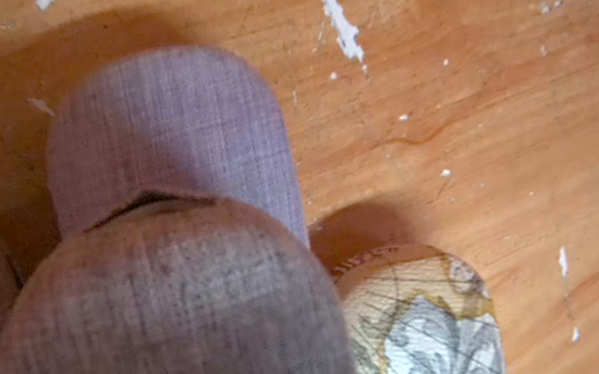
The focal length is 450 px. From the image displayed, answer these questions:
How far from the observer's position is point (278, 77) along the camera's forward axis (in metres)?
0.152

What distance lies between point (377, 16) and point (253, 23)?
4.6 centimetres

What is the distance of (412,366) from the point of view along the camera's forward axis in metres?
0.141

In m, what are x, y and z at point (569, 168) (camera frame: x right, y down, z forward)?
(0.107, -0.005, 0.226)

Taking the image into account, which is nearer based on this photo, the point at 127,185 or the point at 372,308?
the point at 127,185

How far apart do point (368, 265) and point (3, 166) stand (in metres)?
0.111

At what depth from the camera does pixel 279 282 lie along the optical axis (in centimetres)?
6.9

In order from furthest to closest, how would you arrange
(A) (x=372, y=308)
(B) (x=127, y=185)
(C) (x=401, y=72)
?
1. (C) (x=401, y=72)
2. (A) (x=372, y=308)
3. (B) (x=127, y=185)

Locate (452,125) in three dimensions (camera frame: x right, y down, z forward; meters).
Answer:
(0.053, -0.020, 0.191)

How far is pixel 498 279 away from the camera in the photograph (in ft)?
0.682

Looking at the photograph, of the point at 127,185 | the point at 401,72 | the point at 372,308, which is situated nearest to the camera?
the point at 127,185

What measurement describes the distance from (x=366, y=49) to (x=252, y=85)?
2.63 inches

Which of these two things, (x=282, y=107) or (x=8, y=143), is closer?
(x=8, y=143)

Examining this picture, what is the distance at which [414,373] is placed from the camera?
141mm

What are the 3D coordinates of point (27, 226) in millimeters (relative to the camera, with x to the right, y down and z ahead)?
(-74, 9, 111)

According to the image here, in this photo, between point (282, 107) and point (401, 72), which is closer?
point (282, 107)

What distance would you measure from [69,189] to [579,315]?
9.02 inches

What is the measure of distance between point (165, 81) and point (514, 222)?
0.527 ft

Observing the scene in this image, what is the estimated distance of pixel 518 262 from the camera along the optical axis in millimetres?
214

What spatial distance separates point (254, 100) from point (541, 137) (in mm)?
146

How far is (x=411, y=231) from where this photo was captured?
18.3 cm

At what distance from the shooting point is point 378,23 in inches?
6.74

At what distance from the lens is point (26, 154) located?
4.36 inches
